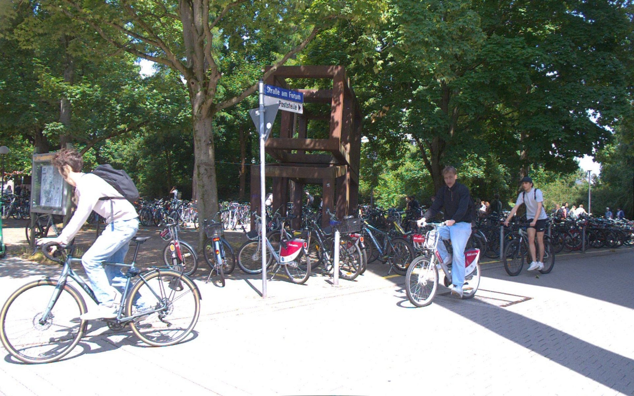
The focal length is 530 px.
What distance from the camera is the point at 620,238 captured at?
2191cm

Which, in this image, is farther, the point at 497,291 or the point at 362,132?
the point at 362,132

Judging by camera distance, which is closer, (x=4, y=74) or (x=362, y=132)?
(x=4, y=74)

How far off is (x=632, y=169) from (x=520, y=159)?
101 ft

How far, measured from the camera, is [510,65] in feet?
42.2

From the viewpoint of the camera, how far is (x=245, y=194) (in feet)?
144

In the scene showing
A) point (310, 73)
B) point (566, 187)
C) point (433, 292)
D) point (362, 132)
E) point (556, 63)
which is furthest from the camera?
point (566, 187)

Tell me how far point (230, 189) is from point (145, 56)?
113 feet

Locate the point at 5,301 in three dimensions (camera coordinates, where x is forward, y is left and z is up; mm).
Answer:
(6953, 4131, -1324)

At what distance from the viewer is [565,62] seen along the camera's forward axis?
13038 mm

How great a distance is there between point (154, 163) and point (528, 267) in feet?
127

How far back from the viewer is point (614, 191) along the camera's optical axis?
1887 inches

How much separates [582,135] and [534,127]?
8.59 feet

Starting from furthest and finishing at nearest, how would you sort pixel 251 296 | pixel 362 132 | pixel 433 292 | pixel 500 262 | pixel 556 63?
pixel 362 132 → pixel 556 63 → pixel 500 262 → pixel 433 292 → pixel 251 296

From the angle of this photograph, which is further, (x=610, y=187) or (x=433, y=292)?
(x=610, y=187)

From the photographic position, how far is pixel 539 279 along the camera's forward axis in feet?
33.6

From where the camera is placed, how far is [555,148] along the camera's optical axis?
16628 mm

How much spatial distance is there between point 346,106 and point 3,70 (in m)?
11.1

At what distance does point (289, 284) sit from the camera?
845 cm

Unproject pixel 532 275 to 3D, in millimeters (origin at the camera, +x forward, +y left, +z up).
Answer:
(10726, -4234, -1540)

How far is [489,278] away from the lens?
32.5ft

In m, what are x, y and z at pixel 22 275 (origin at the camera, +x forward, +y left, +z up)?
(8.89, 4.99, -1.29)

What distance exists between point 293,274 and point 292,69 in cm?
750
